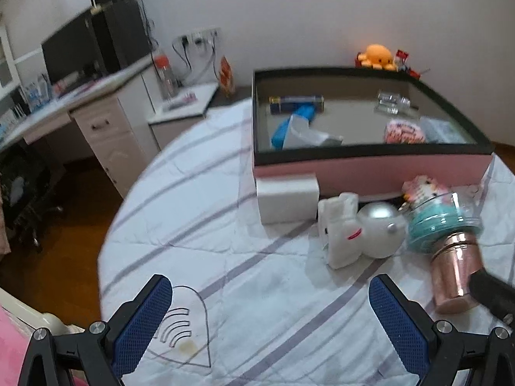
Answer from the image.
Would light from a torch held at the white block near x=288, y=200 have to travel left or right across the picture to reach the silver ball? right
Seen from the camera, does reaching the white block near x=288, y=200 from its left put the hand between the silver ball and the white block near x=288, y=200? no
